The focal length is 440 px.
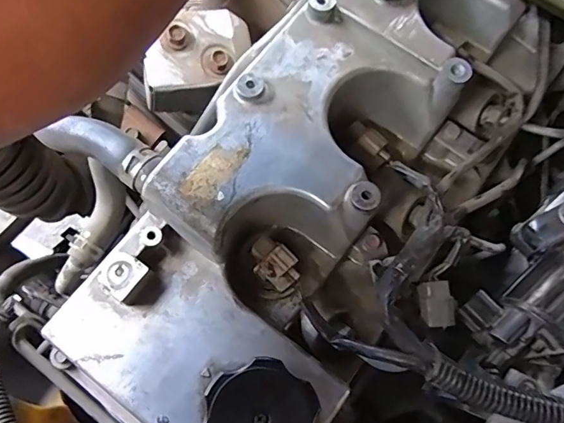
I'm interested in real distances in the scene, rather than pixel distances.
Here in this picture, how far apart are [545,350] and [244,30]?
0.983 ft

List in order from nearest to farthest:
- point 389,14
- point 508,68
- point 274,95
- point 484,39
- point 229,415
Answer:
point 229,415, point 274,95, point 389,14, point 484,39, point 508,68

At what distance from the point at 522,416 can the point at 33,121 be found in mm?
281

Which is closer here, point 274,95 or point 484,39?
point 274,95

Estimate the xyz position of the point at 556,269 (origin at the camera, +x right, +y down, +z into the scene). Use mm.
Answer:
(172, 37, 284)

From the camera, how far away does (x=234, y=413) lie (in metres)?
0.241

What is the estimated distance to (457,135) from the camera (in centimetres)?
33.8

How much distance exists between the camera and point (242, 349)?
0.266 metres

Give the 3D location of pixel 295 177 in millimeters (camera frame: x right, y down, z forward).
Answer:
(8, -20, 267)

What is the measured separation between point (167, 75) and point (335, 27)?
0.119m

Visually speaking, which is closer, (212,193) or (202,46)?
(212,193)

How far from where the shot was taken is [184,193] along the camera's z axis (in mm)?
259

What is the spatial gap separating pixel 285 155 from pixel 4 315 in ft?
0.857

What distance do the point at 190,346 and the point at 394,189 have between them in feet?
0.599

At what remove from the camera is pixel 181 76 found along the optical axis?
0.315 metres

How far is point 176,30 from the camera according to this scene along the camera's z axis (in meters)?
0.316

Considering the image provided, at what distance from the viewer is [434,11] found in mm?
362

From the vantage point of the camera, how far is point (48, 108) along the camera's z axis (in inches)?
6.52

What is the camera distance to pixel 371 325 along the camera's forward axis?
12.20 inches

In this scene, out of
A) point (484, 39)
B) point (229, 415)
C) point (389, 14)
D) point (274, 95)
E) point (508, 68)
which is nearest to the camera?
point (229, 415)

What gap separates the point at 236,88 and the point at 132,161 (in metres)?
0.080

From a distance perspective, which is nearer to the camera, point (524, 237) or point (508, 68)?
point (524, 237)

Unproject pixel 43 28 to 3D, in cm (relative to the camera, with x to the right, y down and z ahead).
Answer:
(-7.5, -5.7, 14.0)
